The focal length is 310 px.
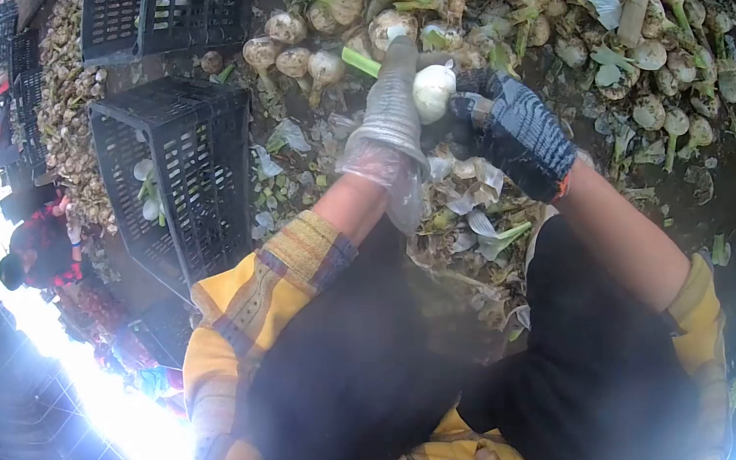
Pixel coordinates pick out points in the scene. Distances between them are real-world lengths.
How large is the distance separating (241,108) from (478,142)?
454 mm

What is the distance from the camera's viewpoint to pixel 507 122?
0.189m

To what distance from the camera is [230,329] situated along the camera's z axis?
211 millimetres

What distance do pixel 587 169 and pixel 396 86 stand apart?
0.534 feet

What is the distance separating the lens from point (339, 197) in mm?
247

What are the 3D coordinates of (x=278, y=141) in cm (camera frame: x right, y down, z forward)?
(-17.1, -16.8, 54.7)

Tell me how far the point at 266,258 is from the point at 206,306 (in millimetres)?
67

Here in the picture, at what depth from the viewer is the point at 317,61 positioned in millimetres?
379

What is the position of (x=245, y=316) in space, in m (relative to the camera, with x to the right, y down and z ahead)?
(-0.098, 0.070, 0.223)

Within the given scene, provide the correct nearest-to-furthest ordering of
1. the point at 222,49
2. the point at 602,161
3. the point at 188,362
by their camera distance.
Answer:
the point at 188,362 < the point at 602,161 < the point at 222,49

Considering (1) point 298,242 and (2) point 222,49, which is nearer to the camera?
(1) point 298,242

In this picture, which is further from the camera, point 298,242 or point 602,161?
point 602,161

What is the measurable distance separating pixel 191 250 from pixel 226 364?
1.309 feet

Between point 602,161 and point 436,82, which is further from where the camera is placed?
point 602,161

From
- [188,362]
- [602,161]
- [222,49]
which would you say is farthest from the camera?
[222,49]

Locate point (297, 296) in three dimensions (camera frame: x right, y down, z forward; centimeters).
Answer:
(-5.8, 5.5, 24.2)

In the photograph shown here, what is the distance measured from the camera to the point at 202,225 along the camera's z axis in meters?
0.536

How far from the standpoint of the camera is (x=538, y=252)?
0.356 m

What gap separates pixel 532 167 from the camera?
19.6 centimetres

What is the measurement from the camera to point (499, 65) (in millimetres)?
320

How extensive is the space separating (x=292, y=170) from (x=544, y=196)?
47.6 cm

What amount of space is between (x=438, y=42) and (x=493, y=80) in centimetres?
12.5

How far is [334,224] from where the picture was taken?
0.813 ft
